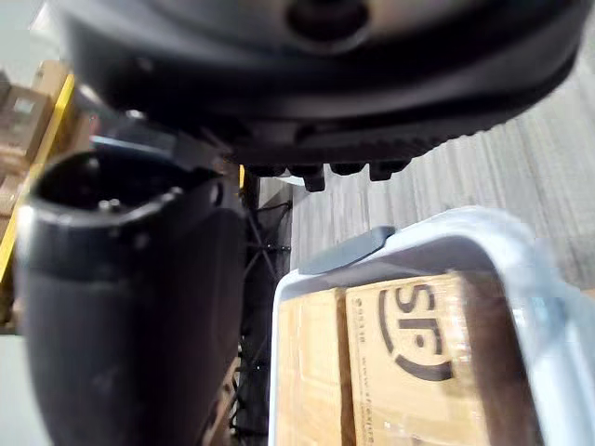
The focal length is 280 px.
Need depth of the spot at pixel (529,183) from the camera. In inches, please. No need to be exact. 26 in, roughly.
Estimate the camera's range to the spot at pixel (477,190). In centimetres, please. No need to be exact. About 78 cm from the camera.
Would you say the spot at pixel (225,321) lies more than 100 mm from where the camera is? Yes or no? No.
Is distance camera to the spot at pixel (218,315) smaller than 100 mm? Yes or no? Yes.
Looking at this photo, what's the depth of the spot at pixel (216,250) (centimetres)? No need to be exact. I'd say 6 cm.
